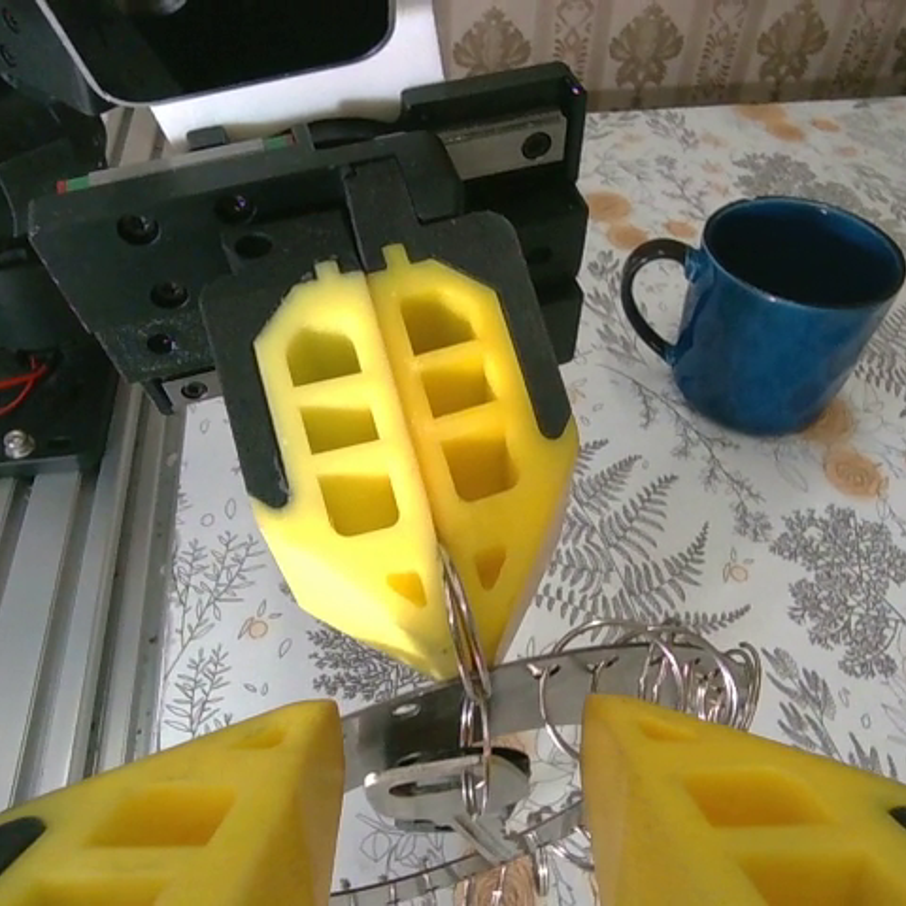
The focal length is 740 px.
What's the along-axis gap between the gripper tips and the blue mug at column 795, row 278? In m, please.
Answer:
Approximately 0.307m.
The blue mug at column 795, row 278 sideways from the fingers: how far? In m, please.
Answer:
0.176m to the right.
